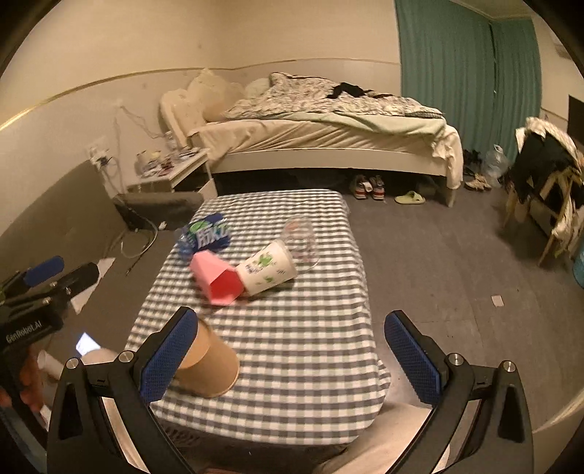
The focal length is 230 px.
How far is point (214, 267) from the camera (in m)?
0.332
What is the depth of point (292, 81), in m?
1.620
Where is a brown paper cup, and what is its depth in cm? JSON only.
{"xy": [207, 370], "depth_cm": 20.7}
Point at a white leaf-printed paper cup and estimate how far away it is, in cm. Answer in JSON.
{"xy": [270, 267], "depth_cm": 33.3}
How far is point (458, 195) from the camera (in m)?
1.538
